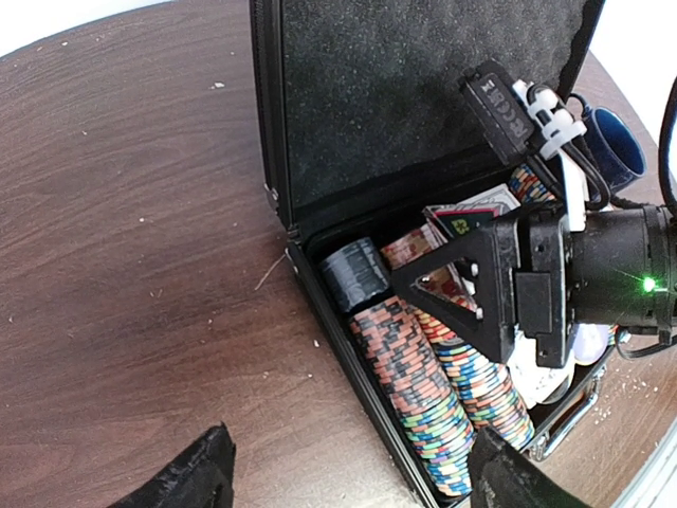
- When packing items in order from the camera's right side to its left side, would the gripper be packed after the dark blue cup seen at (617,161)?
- Yes
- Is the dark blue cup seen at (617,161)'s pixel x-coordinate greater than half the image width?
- Yes
